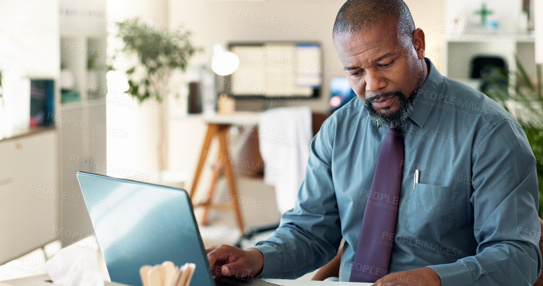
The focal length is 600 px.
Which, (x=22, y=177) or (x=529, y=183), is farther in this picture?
(x=22, y=177)

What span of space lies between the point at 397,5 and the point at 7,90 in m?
2.84

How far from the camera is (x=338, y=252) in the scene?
5.20 ft

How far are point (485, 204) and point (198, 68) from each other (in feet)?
12.0

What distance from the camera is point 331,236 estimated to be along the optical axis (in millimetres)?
1570

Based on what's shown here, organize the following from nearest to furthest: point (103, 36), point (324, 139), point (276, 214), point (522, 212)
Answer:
point (522, 212) → point (324, 139) → point (103, 36) → point (276, 214)

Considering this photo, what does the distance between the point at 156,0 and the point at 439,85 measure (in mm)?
3737

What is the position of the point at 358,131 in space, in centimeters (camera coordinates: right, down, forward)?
(23, -3, 155)

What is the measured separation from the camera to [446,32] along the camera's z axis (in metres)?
4.60

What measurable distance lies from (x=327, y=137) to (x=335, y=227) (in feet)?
0.79

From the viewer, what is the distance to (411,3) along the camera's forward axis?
4704mm

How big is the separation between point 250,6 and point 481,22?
179 centimetres

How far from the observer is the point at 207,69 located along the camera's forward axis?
4.84 m

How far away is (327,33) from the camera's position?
189 inches

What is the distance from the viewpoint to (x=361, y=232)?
56.0 inches

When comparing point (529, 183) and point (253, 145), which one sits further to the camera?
point (253, 145)

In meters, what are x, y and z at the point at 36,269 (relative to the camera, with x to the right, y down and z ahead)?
(-1.35, 0.72, 3.45)

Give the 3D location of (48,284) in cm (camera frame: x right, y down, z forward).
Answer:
(-32, 20, 87)

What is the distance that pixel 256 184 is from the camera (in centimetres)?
501

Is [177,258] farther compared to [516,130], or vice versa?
[516,130]

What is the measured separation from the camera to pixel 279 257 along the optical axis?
1.40 metres

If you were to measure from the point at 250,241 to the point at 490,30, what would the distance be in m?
2.37

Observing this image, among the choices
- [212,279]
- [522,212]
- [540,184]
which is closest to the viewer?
[212,279]
